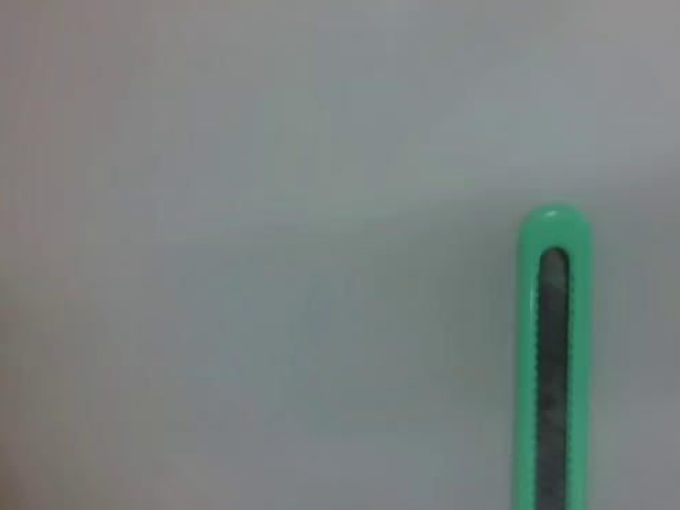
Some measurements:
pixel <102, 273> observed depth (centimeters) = 21.1
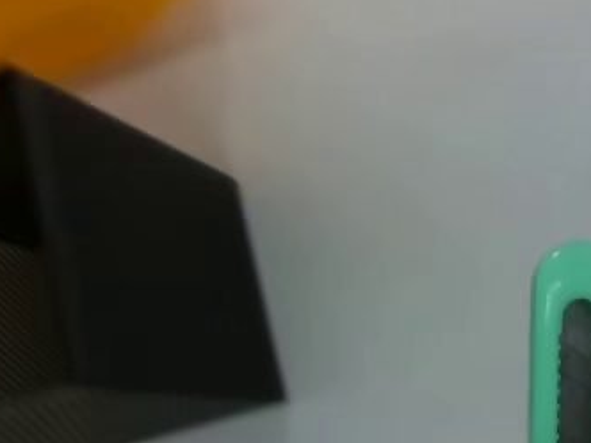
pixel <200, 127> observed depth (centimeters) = 34.7
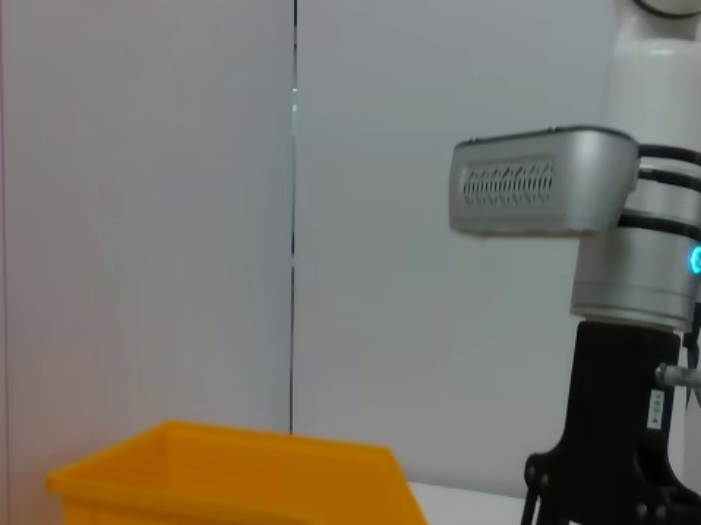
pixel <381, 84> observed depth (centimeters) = 90.8
